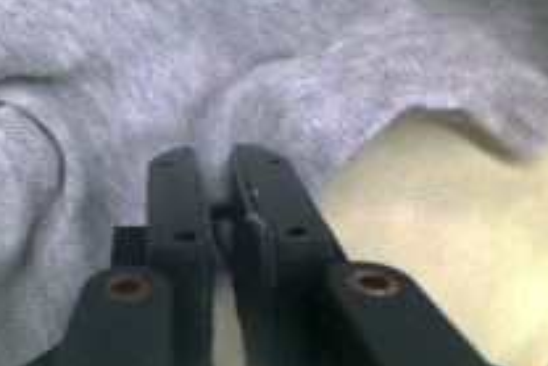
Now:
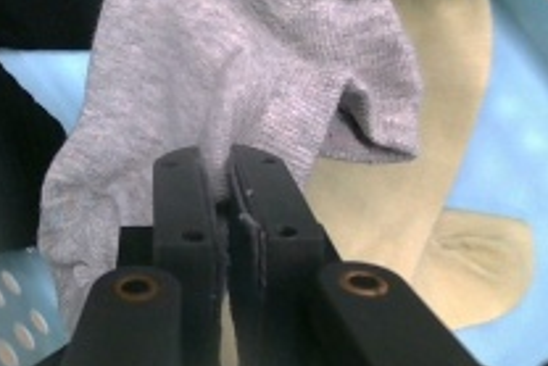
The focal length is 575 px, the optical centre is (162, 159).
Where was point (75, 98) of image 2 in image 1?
out of view
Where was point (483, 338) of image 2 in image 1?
out of view
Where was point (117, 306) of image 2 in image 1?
on the gripper
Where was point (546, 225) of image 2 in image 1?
out of view
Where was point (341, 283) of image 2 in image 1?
on the gripper
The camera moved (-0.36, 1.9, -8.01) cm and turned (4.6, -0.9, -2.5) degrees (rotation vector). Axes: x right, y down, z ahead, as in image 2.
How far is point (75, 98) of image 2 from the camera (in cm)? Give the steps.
In image 1: out of view, so can't triangulate
Depth ≈ 20.1 cm
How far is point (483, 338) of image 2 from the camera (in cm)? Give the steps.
In image 1: out of view, so can't triangulate
Depth ≈ 19.8 cm
